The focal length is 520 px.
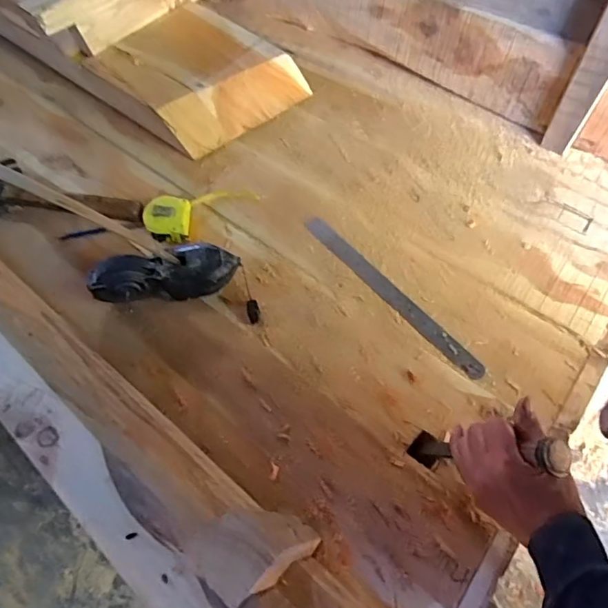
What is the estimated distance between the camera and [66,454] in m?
0.419

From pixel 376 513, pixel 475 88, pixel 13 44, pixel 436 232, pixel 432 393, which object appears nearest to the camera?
pixel 376 513

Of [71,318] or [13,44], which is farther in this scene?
[13,44]

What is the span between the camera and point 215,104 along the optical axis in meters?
0.863

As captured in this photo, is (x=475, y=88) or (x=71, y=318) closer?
(x=71, y=318)

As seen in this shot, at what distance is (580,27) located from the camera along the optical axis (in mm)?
766

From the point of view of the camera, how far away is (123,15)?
2.919ft

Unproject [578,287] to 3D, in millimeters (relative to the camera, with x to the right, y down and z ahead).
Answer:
(394, -24, 739)

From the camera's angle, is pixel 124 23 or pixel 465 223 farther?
pixel 124 23

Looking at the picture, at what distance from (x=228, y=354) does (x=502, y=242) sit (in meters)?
0.439

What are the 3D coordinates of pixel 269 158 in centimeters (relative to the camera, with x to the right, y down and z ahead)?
(-5.7, -23.9, 84.9)

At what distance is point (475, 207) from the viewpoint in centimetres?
80.3

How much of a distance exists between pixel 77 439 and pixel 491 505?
0.383 metres

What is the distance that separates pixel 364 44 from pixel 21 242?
706 mm

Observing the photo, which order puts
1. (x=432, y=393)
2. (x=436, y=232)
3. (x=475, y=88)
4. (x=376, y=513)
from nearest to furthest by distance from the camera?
(x=376, y=513) < (x=432, y=393) < (x=436, y=232) < (x=475, y=88)

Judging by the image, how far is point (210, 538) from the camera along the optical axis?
385 mm

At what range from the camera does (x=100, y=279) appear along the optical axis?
0.680 meters

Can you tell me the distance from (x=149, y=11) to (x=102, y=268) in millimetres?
526

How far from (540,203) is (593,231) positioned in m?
0.088

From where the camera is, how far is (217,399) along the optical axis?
0.654 meters

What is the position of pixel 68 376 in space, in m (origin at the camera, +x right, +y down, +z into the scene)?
(-0.245, 0.075, 0.536)

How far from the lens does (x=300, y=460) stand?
2.025ft

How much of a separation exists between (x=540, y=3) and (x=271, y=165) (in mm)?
468
